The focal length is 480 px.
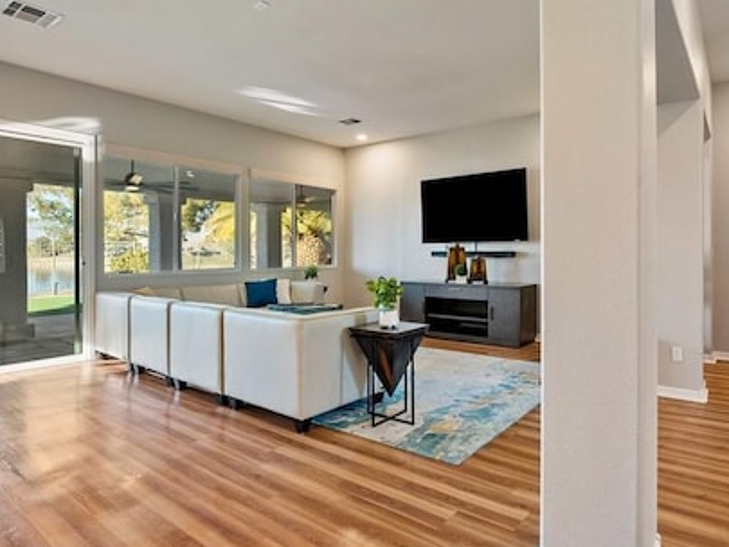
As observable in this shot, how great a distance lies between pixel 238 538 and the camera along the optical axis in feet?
6.67

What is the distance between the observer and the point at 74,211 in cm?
524

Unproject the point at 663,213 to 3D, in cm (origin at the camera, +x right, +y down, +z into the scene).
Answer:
(243, -49, 373)

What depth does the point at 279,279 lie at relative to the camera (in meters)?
6.73

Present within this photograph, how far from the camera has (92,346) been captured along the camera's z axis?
5.29 metres

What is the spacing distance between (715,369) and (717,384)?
0.58 m

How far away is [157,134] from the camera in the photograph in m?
5.75

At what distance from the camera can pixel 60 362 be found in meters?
5.09

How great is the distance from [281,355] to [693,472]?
2408 millimetres

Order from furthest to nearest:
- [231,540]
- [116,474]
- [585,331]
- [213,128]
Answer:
[213,128] → [116,474] → [231,540] → [585,331]

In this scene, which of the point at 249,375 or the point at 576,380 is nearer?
the point at 576,380

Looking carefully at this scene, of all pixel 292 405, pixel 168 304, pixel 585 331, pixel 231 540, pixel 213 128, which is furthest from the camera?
pixel 213 128

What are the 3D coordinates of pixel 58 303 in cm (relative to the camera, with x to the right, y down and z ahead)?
(-314, 29, 516)

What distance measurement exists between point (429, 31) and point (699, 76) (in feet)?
6.73

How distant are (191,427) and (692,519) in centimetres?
284

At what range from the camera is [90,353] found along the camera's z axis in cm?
529

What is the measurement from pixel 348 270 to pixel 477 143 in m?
3.01

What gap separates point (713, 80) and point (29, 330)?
7.46m

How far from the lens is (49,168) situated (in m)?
5.05

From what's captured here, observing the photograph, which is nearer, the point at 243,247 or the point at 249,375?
the point at 249,375

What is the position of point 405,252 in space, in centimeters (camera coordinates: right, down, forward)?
(66, -34, 741)

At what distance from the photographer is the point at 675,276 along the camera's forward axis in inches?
144

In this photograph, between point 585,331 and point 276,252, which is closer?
point 585,331
